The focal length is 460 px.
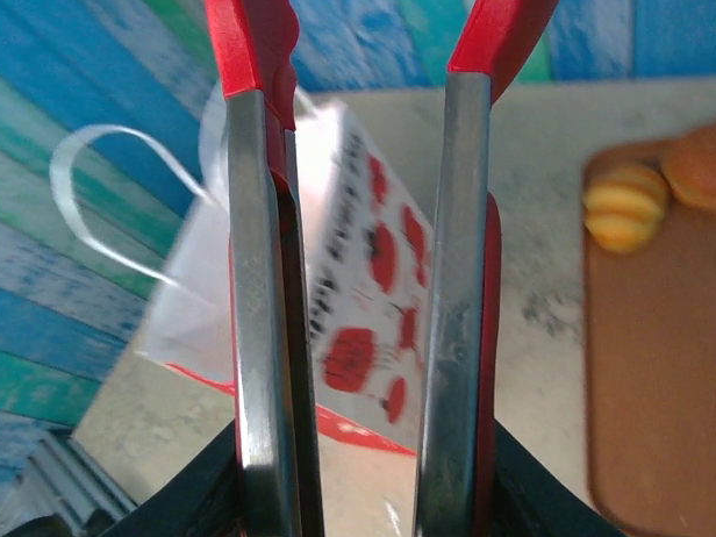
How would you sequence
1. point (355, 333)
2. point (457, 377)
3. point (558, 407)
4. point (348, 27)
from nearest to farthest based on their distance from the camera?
point (457, 377), point (355, 333), point (558, 407), point (348, 27)

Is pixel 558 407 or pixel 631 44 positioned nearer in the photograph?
pixel 558 407

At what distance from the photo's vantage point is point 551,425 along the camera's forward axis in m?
0.404

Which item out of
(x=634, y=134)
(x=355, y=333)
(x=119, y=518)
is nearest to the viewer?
(x=355, y=333)

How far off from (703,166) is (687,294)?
0.379 feet

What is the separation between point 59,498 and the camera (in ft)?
2.141

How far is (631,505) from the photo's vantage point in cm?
34.9

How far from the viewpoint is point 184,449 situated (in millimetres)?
586

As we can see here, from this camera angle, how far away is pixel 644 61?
530 mm

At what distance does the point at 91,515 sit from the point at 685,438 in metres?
0.697

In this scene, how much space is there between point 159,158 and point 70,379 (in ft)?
1.320

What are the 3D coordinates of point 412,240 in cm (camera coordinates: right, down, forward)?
(4.8, -2.5, 40.3)

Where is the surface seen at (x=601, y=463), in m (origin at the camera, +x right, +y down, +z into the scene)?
(0.199, 0.159, 0.371)

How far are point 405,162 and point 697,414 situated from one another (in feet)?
1.461

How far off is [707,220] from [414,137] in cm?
37.5

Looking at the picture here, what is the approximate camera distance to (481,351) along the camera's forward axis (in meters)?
0.069

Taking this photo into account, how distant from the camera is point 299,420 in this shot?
0.248 ft

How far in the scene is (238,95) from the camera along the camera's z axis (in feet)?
0.253

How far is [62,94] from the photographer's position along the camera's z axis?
0.655 meters

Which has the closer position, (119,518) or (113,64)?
(119,518)

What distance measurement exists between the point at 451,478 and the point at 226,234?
0.352 metres

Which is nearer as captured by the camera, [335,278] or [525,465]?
[525,465]

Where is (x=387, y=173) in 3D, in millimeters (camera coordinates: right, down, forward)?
(24, -77, 372)
